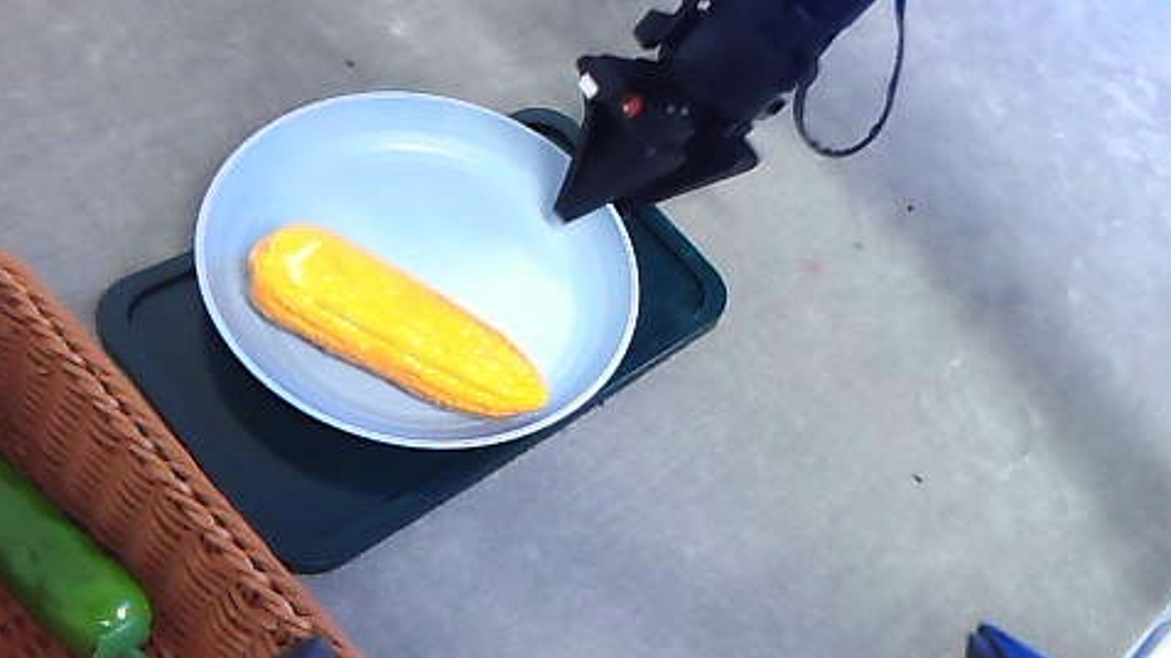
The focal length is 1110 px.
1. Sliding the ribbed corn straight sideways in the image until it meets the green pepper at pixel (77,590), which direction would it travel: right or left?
left
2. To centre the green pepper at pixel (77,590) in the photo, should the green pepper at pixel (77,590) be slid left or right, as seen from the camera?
right
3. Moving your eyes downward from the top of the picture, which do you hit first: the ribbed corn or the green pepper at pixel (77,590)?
the ribbed corn
